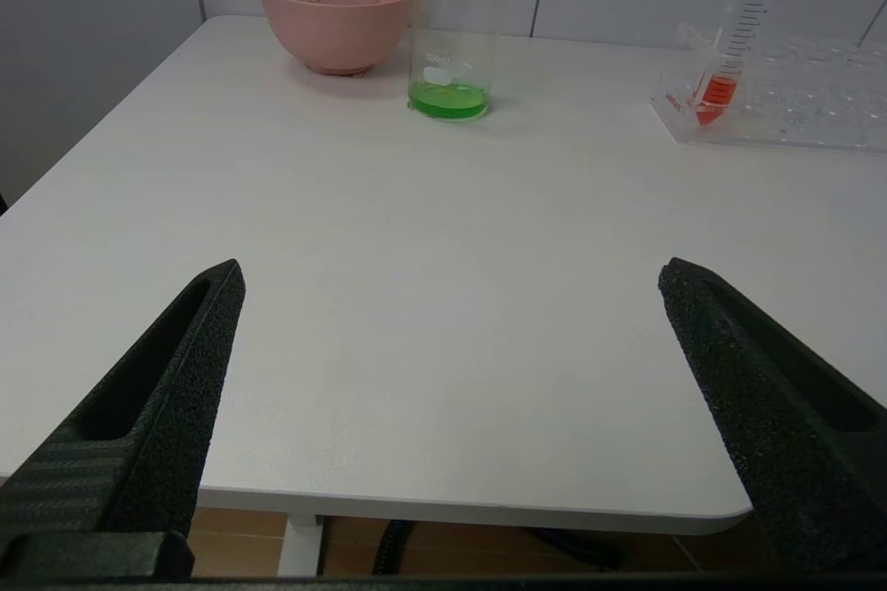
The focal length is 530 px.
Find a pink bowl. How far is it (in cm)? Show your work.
Position in the image: (341, 34)
Endpoints: (277, 37), (400, 37)
Span in the image = 400 - 277 = 123 px
Actual span ≈ 11.6 cm
Distance = focal length · actual span / span in the image = 530 · 11.6 / 123 = 50.0 cm
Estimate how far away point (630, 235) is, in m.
0.360
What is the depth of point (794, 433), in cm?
7.7
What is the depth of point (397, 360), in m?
0.273
